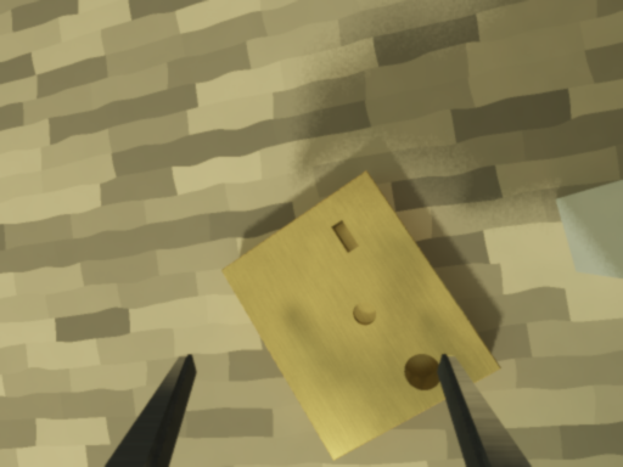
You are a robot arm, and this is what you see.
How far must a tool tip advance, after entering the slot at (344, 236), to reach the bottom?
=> 11 mm.
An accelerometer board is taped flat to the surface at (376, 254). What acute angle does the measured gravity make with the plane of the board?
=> 90 deg.
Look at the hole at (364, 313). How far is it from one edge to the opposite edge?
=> 11 mm.
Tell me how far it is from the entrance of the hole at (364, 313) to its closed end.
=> 5 mm.
